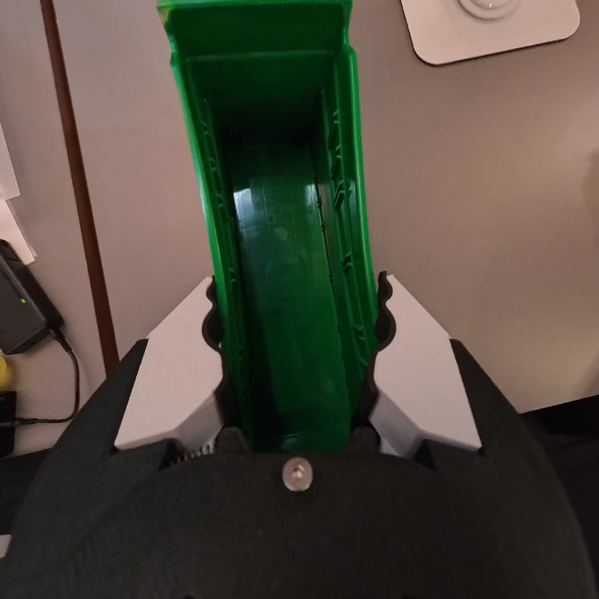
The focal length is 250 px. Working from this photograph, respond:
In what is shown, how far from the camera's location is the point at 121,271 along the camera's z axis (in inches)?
12.10

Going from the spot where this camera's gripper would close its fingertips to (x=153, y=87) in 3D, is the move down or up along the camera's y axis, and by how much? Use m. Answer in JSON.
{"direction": "up", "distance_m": 0.259}

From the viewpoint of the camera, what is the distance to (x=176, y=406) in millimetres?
66

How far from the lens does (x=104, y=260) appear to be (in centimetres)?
30.8

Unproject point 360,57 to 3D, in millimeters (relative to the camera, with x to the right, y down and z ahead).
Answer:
(80, -319, 331)

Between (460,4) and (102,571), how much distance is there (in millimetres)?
577

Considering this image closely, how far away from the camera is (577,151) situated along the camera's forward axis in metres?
0.326

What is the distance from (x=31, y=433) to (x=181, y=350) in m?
0.365

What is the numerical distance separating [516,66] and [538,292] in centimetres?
30.0

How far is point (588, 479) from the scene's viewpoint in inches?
11.98

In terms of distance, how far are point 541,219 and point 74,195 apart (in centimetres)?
58.6

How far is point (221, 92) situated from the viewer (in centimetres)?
17.8

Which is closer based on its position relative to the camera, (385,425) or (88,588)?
(88,588)

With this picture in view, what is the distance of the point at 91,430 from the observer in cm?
6.0

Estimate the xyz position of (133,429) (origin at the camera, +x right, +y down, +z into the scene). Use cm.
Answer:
(-4.0, 3.1, 6.0)

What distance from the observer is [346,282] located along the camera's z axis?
0.177 m

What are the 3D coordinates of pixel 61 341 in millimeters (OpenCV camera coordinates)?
(-268, 47, 284)

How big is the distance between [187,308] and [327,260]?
141 mm

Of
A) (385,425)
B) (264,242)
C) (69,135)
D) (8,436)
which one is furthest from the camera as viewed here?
(69,135)

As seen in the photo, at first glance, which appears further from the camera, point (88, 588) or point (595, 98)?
point (595, 98)

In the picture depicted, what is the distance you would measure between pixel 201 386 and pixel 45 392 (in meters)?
0.357

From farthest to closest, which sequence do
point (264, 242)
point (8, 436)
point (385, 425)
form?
point (8, 436)
point (264, 242)
point (385, 425)

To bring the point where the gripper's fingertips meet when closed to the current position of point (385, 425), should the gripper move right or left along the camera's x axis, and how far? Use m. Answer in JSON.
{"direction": "right", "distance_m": 0.023}

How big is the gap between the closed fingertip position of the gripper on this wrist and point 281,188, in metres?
0.112

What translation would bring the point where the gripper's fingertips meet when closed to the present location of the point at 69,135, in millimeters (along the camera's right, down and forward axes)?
(-291, -192, 166)

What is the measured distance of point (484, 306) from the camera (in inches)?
12.22
